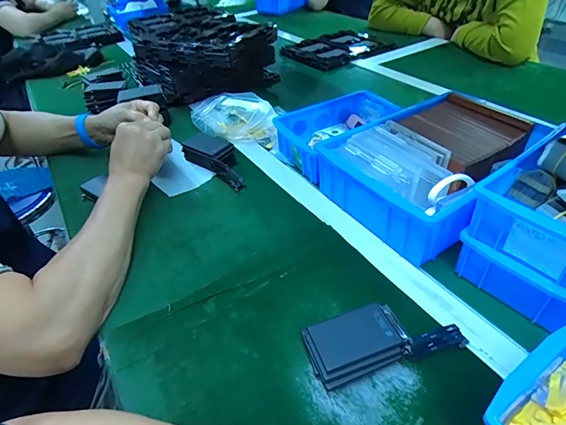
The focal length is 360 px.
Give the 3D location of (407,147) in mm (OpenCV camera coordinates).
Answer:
(171, -89, 498)

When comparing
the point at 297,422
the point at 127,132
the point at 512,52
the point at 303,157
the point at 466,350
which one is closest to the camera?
the point at 297,422

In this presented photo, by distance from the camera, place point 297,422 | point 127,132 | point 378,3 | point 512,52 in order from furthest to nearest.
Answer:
point 378,3, point 512,52, point 127,132, point 297,422

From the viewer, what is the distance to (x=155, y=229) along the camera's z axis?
0.51 meters

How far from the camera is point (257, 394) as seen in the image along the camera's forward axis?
1.069 feet

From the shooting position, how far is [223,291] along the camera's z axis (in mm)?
417

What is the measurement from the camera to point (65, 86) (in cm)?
98.5

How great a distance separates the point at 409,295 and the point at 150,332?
0.917 ft

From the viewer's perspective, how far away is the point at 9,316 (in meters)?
0.32

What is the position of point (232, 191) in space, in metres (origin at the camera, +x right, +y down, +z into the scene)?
(-0.079, -0.033, 0.572)

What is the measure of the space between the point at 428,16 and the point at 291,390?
1213 millimetres

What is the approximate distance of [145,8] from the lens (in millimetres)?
1552

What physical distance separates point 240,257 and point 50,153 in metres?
0.47

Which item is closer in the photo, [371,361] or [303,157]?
[371,361]

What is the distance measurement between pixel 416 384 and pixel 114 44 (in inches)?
56.22

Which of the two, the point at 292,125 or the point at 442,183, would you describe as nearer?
the point at 442,183

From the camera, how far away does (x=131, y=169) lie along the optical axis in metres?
0.49

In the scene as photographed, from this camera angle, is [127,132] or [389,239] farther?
[127,132]

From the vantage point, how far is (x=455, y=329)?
362 mm

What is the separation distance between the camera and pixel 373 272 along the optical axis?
0.42 meters

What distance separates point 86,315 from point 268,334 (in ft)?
0.59

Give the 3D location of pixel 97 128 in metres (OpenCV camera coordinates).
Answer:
(-0.314, -0.142, 0.611)

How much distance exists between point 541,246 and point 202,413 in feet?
1.10
